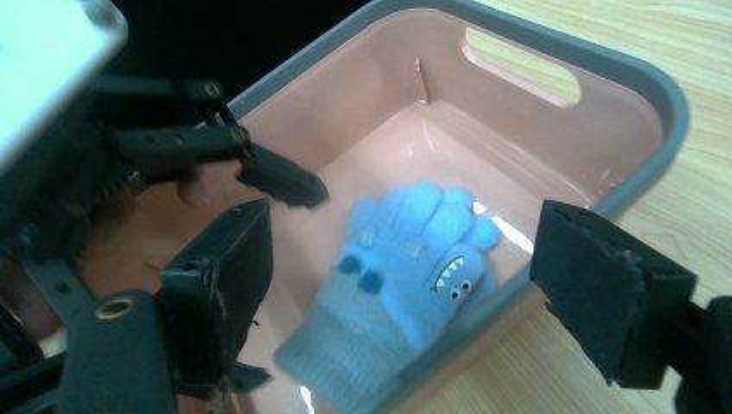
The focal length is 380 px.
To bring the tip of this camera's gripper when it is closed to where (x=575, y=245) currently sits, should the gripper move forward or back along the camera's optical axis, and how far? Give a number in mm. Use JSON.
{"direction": "back", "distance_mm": 30}

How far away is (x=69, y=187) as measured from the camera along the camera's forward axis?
125mm

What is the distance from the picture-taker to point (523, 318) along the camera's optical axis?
0.193 metres

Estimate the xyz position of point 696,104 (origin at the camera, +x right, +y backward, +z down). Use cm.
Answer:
(20.0, -22.5, -6.2)

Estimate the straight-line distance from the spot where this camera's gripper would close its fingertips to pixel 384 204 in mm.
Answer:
115

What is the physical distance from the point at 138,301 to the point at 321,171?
232 millimetres

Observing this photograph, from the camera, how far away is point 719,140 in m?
0.209

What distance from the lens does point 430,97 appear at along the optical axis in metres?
0.290

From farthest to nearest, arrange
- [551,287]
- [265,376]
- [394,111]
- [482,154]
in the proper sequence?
[394,111]
[482,154]
[265,376]
[551,287]

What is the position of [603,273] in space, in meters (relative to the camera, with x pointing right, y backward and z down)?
(0.047, -0.074, 0.013)

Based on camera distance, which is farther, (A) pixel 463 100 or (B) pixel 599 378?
(A) pixel 463 100

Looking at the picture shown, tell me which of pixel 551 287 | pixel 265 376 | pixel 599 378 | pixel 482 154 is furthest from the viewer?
pixel 482 154

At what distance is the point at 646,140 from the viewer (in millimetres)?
153

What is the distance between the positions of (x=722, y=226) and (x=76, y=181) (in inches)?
11.17

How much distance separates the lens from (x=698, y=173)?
20.3cm

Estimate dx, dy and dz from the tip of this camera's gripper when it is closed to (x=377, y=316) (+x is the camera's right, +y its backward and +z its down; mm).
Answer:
(-3, -76, 49)

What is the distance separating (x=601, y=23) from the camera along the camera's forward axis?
283 mm

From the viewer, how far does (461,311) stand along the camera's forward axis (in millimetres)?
192

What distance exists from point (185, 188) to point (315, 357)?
0.319 ft

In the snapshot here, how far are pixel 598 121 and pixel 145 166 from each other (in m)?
0.198

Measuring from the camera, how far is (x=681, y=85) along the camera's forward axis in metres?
0.235

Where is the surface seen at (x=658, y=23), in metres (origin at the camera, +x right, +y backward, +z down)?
(0.209, -0.266, -0.131)

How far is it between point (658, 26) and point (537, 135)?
0.144 meters

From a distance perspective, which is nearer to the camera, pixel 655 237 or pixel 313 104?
pixel 655 237

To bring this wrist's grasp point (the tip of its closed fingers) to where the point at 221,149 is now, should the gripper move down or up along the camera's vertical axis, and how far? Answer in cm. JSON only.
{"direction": "up", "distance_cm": 3.0}

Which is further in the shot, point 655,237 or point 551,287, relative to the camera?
point 655,237
